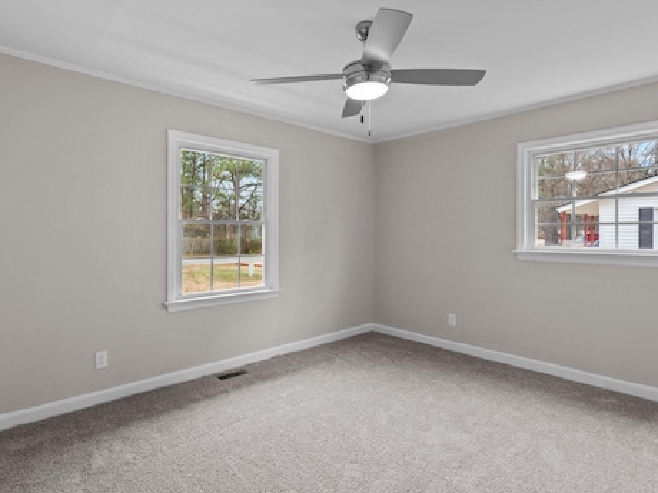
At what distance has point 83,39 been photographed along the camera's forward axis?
2401 mm

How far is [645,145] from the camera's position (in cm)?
340

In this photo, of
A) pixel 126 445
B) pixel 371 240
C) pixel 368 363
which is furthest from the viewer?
pixel 371 240

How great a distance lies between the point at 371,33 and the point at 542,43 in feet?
4.30

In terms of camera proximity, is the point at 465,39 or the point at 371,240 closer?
the point at 465,39

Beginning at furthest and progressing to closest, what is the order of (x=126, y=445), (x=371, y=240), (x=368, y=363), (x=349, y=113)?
1. (x=371, y=240)
2. (x=368, y=363)
3. (x=349, y=113)
4. (x=126, y=445)

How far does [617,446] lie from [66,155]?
3958mm

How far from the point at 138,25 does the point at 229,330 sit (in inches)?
98.6

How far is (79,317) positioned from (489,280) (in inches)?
143

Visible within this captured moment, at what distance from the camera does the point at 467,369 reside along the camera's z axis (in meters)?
3.86

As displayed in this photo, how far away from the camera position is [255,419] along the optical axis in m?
2.77

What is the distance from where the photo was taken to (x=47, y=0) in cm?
199

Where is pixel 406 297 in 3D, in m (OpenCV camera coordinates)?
(0.89, 0.60, 4.86)

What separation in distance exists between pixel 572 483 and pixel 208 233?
3.03 metres

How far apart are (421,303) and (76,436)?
11.5ft

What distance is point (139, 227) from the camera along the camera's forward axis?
3.11 meters

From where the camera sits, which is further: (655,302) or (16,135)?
(655,302)

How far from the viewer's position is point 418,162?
469cm

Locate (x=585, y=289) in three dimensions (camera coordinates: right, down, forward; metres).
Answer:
(2.15, 0.36, 3.61)

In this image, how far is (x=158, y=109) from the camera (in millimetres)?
3198

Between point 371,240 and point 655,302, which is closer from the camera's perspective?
point 655,302

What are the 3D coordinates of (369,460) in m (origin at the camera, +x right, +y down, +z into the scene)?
(0.22, 1.20, 2.32)

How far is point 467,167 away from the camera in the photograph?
4288mm
